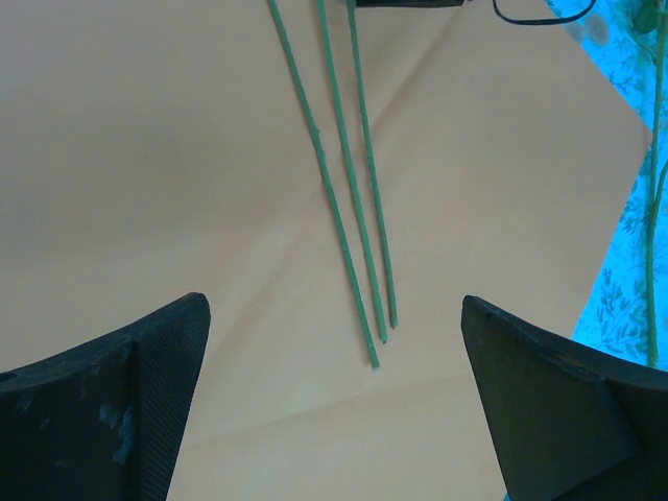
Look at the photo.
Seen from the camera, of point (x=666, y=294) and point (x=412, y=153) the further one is point (x=666, y=294).
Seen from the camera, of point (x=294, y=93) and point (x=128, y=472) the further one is point (x=294, y=93).
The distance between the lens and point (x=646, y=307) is 0.442m.
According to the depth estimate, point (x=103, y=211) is 0.254m from the camera.
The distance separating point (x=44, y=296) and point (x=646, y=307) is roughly 0.554m.
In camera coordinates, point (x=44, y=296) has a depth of 0.238m.
